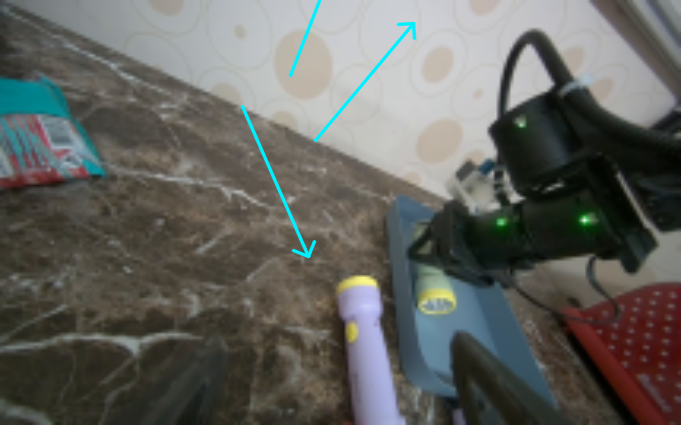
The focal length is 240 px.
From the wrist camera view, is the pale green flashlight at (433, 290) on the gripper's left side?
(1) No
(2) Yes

(1)

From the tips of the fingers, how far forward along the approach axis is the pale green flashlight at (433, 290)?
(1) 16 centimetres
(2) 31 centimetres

(1)

